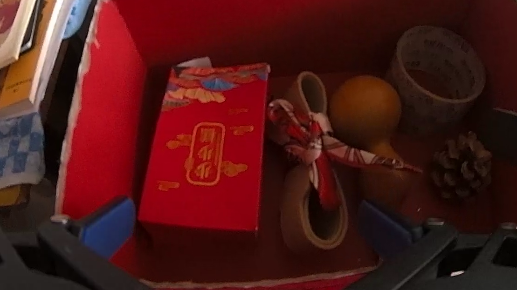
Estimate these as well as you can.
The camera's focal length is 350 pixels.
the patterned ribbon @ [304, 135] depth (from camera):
0.23 meters
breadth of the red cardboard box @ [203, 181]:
0.08 meters
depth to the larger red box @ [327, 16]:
0.26 meters
